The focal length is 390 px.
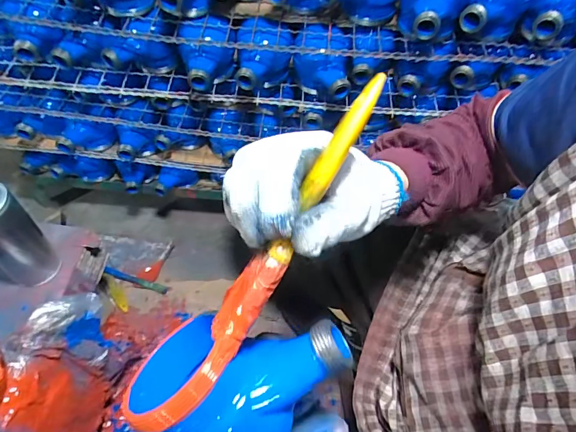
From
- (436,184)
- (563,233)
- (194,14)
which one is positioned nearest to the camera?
(563,233)

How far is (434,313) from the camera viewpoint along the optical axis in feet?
1.362

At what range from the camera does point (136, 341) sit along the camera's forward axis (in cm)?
74.4

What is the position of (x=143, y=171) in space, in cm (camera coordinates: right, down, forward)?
(-29.9, -9.2, 81.2)

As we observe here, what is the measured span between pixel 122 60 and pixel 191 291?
464 millimetres

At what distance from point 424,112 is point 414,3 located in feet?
0.566

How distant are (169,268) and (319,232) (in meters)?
0.713

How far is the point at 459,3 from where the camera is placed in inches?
20.60

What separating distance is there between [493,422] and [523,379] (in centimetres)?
4.6

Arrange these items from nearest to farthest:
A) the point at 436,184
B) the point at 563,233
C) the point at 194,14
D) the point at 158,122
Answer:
1. the point at 563,233
2. the point at 436,184
3. the point at 194,14
4. the point at 158,122

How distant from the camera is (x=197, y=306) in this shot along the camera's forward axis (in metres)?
0.818

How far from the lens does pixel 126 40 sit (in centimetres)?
56.1

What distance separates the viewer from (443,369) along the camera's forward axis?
1.251 ft

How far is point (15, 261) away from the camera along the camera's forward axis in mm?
516

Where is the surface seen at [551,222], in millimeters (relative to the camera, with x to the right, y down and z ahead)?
(172, 4, 257)

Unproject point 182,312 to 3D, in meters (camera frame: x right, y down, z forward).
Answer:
(-0.216, 0.198, 0.805)

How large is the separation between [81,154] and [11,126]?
0.434 feet

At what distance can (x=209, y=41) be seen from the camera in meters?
0.552

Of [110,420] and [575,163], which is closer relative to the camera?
[575,163]

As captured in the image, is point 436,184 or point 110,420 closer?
point 436,184

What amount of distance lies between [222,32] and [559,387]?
569mm

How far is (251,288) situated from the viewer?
215 millimetres

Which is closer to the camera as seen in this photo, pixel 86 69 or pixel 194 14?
pixel 194 14
